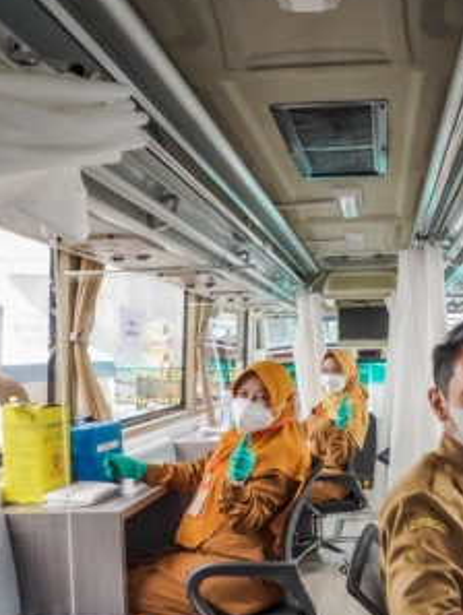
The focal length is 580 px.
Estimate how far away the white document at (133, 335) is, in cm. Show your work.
Opposite edges: (132, 306), (130, 359)
Real size ≈ 36.1 cm
Size in the image = sqrt((132 - 130)^2 + (359 - 306)^2) = 53 px
Distance = focal length * real size / size in the image = 580 * 36.1 / 53 = 395.1 cm
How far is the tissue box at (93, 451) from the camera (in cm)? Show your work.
Opposite edges: (96, 421), (96, 481)
Real size ≈ 29.0 cm
Size in the image = 481 - 421 = 60 px
Distance = focal length * real size / size in the image = 580 * 29.0 / 60 = 280.3 cm
